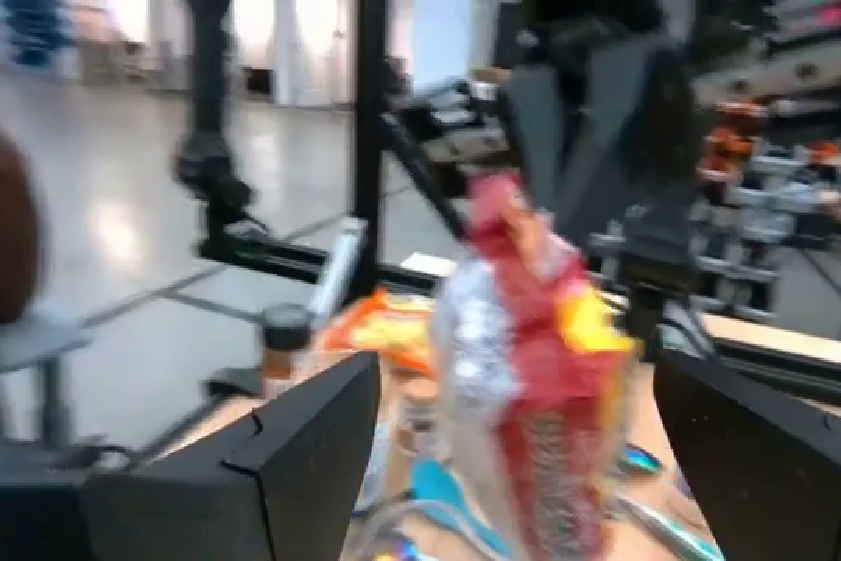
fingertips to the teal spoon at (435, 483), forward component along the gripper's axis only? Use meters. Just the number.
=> 0.207
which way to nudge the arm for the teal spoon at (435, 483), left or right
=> left
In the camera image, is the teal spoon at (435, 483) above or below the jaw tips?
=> below
